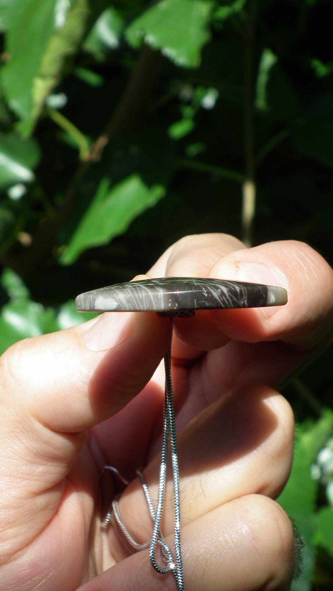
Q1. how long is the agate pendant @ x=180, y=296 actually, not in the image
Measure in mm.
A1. 43 millimetres

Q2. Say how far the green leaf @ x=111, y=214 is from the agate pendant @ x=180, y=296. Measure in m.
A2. 0.14 metres

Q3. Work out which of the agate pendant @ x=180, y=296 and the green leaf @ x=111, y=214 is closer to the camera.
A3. The agate pendant

